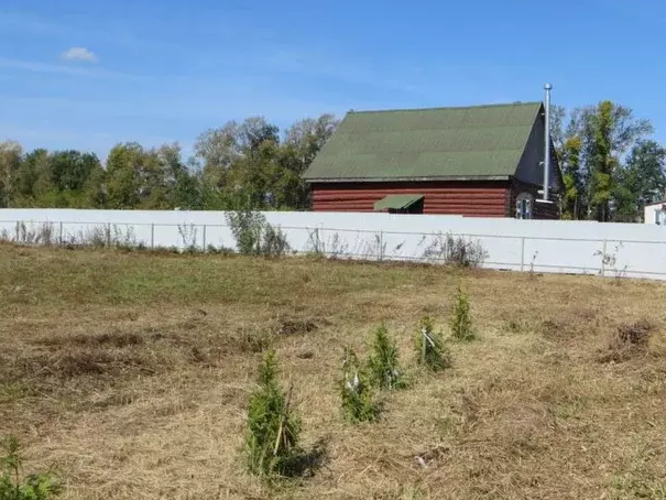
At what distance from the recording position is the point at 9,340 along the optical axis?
923cm

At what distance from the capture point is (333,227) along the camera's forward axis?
24.3 meters

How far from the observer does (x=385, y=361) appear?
7.32 metres

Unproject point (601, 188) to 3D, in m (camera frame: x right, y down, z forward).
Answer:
(18.76, -4.27, 47.69)

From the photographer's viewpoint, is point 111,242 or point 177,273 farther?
point 111,242

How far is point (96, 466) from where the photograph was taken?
5.01 meters

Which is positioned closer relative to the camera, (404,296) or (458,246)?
(404,296)

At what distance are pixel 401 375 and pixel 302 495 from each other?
3207 mm

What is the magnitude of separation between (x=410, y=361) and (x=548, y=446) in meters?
3.29

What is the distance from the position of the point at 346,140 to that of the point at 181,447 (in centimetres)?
2709

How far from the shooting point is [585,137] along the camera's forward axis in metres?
58.2

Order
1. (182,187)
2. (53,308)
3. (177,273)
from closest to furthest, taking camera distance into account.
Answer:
(53,308) < (177,273) < (182,187)

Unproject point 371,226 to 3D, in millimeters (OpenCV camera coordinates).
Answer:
(1329, -802, 23752)

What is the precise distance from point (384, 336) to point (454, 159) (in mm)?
21639

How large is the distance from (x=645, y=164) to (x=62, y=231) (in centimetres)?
4601

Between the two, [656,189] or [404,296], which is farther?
[656,189]

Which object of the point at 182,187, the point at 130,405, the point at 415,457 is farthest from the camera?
the point at 182,187

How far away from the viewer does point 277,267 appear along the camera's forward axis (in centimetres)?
2128

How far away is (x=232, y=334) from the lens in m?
10.2

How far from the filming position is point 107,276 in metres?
17.7

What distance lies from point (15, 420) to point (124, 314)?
6010mm

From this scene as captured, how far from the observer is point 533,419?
237 inches

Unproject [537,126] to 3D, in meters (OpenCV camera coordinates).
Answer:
(8.71, -5.27, 29.23)
